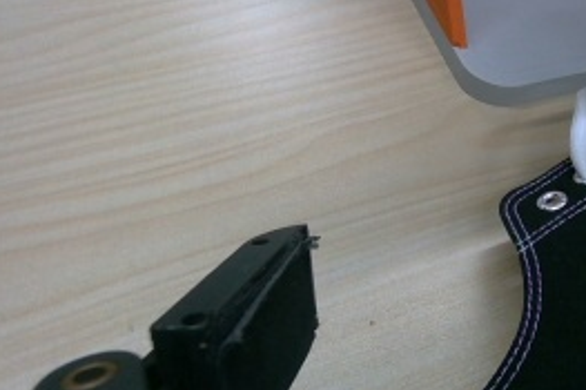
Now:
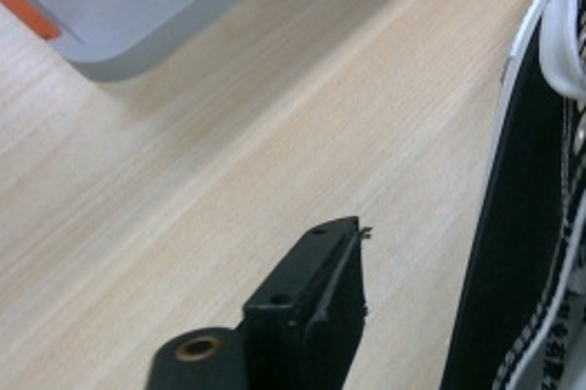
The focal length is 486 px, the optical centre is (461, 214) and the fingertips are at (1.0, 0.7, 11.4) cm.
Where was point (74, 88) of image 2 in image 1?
[450, 91]
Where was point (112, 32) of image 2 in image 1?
[504, 64]
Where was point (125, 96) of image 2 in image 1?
[491, 120]
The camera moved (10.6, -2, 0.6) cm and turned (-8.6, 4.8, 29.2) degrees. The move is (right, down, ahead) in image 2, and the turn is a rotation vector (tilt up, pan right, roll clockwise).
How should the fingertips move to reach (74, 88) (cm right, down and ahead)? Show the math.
In image 1: (450, 91)
Lens distortion: small
Without the rotation = (450, 91) rotated by (8.6, -4.8, -29.2) degrees = (328, 44)
Disparity in x = 328 - 74 = 254 px
Pixels from centre = 328 - 461 = -133 px
Depth = (focal length * move right - pixels from centre * move ahead) / disparity = (486 * 10.6 - (-133) * 0.6) / 254 = (5151.6 - (-79.8)) / 254 = 5231.4 / 254 = 20.6 cm
Right of the camera ~ -16.6 cm
Down from the camera ~ -5.4 cm
Offset = (right, down, depth) - fingertips = (-16.6, -5.4, 20.6) - (1.0, 0.7, 11.4) = (-17.6, -6.1, 9.2) cm
Would closing now pinch that exact spot? no
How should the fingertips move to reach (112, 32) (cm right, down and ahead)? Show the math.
In image 1: (504, 64)
Lens distortion: small
Without the rotation = (504, 64) rotated by (8.6, -4.8, -29.2) degrees = (364, -10)
Disparity in x = 364 - 112 = 252 px
Pixels from centre = 364 - 461 = -97 px
Depth = (focal length * move right - pixels from centre * move ahead) / disparity = (486 * 10.6 - (-97) * 0.6) / 252 = (5151.6 - (-58.2)) / 252 = 5209.8 / 252 = 20.7 cm
Right of the camera ~ -15.1 cm
Down from the camera ~ -7.9 cm
Offset = (right, down, depth) - fingertips = (-15.1, -7.9, 20.7) - (1.0, 0.7, 11.4) = (-16.1, -8.6, 9.3) cm
Would closing now pinch that exact spot? no
